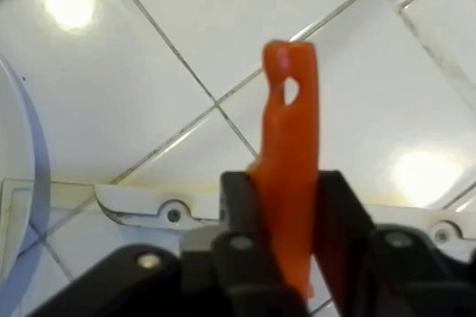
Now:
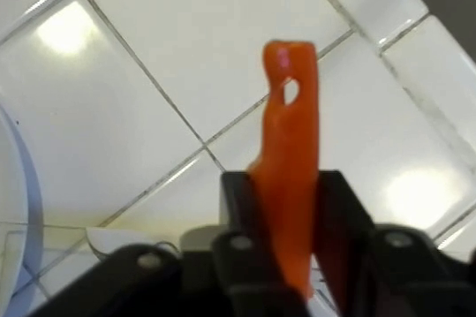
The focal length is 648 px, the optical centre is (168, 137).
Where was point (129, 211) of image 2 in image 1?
[139, 170]
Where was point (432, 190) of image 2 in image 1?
[451, 152]
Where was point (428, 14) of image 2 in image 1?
out of view
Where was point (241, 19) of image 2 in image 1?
out of view
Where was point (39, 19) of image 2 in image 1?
out of view
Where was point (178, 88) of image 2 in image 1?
[190, 45]
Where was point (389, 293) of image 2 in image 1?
on the gripper
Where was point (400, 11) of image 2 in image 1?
out of view
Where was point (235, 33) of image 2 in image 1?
out of view
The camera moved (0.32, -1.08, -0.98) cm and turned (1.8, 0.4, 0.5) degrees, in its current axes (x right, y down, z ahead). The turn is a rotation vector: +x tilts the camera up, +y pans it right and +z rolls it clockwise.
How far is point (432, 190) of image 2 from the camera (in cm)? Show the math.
Same point in image 1: (451, 152)
Lens distortion: small
With the camera's turn undone = (451, 152) rotated by (-1.8, -0.4, -0.5) degrees = (446, 170)
Parallax in y = 170 - 190 = -20 px
Pixels from centre = 170 - 137 = 33 px
Depth = (focal length · move down - pixels from centre · move ahead) / parallax = (648 · (-1.08) - 33 · (-0.98)) / (-20) = (-699.84 - (-32.34)) / (-20) = -667.5 / (-20) = 33.4 cm
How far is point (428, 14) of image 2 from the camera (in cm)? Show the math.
Same point in image 1: out of view, so can't triangulate
Estimated depth ≈ 35.2 cm
